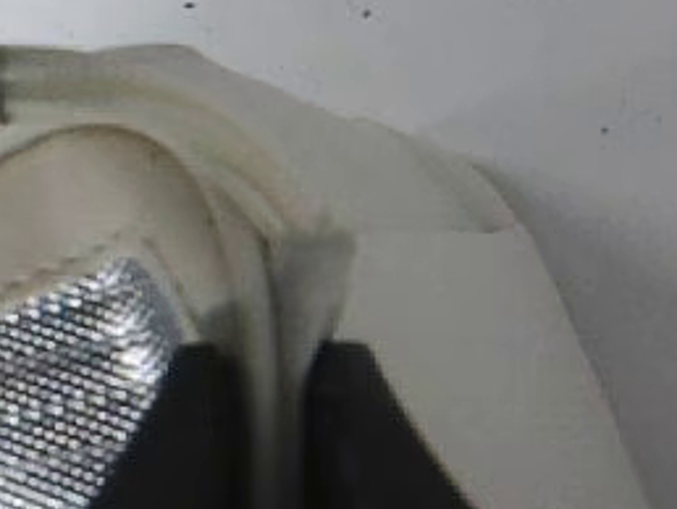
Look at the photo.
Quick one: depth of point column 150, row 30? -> 27.5 cm.
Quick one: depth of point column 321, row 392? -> 10.8 cm.
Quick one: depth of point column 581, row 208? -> 24.3 cm.
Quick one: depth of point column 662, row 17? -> 23.7 cm.
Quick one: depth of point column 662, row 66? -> 23.7 cm.
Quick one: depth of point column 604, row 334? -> 24.3 cm.
